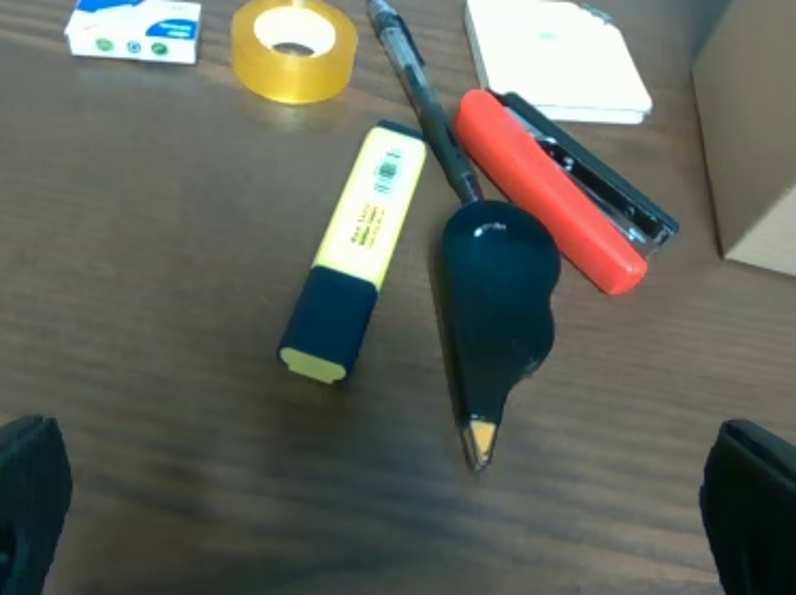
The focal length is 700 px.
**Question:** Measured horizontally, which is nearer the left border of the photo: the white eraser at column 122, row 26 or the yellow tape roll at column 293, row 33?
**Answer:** the white eraser

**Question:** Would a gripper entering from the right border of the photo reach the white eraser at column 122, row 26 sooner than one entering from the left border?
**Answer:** no

